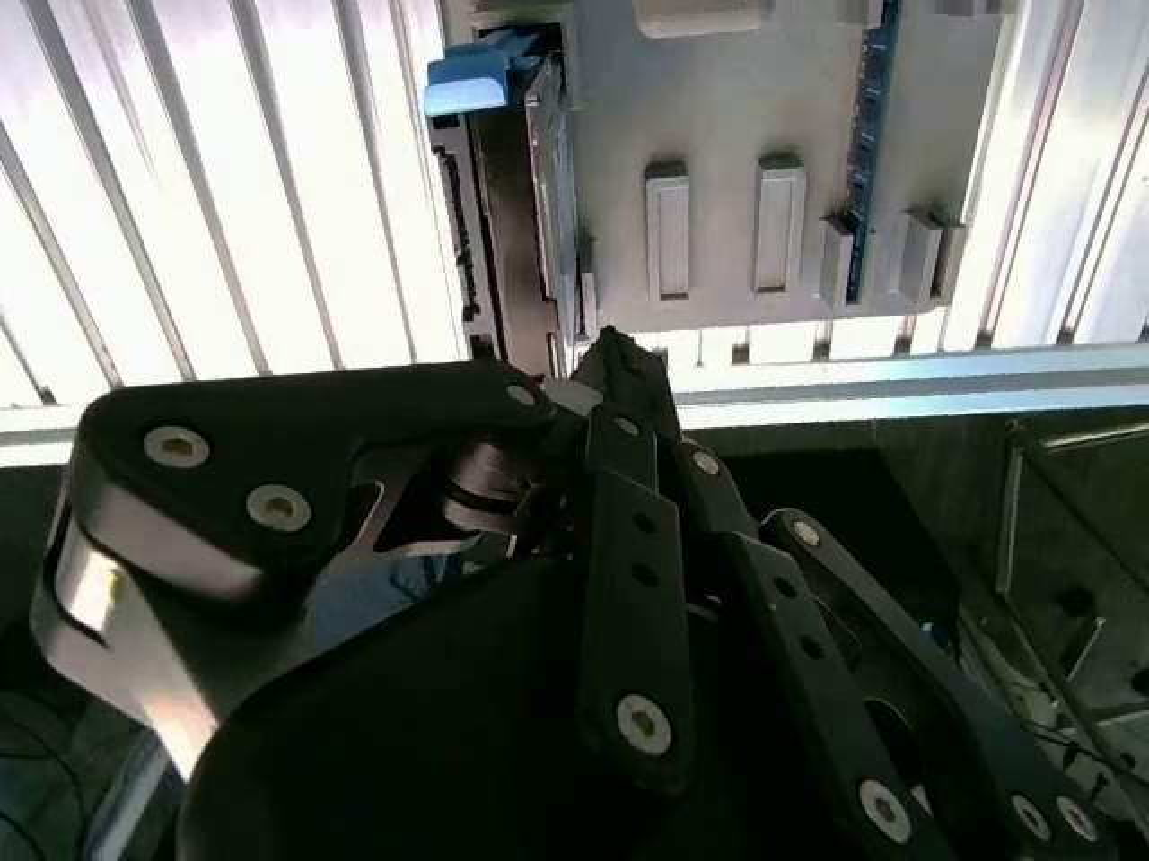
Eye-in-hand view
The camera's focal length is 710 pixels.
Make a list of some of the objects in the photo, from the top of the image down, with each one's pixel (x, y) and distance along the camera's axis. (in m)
1. dark blue strip: [878, 45], 0.257 m
2. blue plastic clip: [471, 78], 0.136 m

